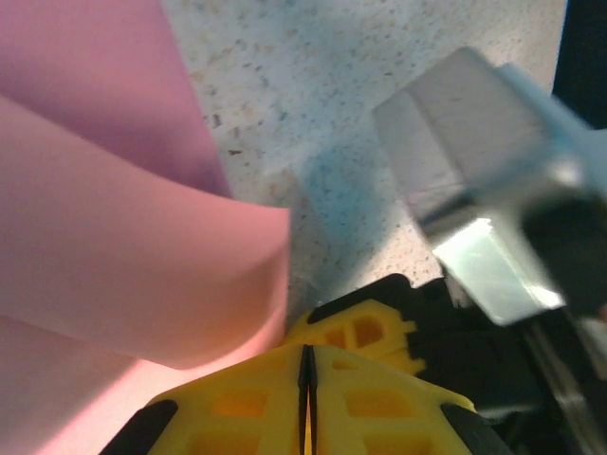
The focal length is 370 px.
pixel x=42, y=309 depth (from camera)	2.8 inches
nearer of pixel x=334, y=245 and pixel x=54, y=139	Pixel x=54, y=139
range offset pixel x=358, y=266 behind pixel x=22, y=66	4.2 inches
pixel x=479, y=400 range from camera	3.4 inches
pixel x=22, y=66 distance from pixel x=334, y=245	4.4 inches
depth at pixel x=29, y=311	2.8 inches
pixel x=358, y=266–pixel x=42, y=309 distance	4.9 inches
